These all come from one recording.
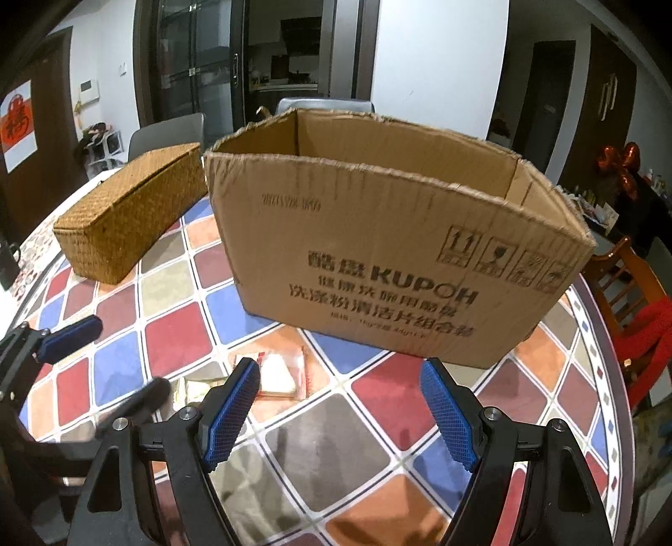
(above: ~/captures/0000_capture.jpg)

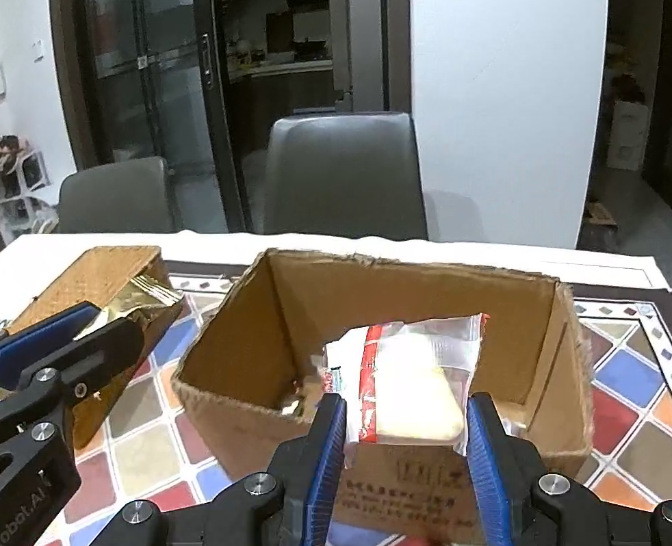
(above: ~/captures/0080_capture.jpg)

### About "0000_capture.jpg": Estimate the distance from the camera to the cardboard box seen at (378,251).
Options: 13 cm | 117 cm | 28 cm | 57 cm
13 cm

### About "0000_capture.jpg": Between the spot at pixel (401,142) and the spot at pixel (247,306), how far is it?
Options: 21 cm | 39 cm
21 cm

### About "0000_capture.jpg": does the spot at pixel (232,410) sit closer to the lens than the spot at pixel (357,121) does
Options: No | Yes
Yes

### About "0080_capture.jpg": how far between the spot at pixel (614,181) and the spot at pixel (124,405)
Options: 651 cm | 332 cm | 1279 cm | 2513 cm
332 cm

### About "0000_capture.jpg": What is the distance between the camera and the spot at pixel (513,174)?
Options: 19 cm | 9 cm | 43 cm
19 cm

